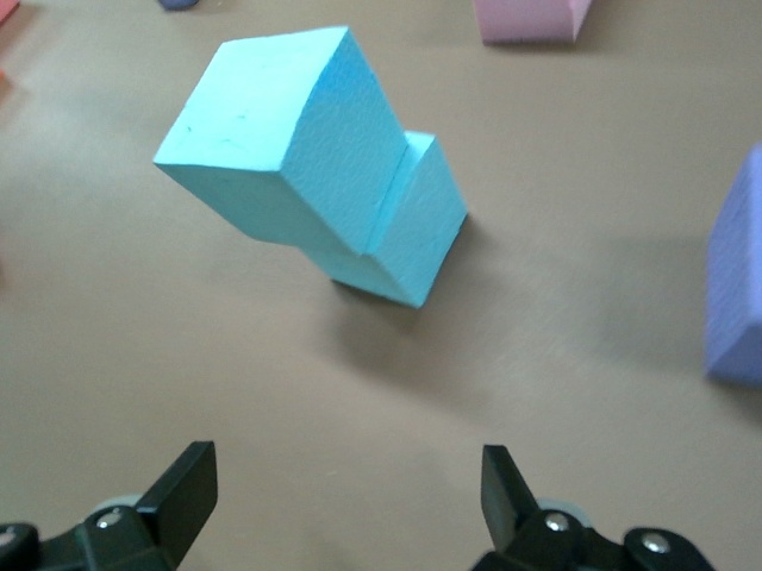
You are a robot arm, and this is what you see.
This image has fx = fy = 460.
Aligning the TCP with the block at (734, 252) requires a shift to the right.
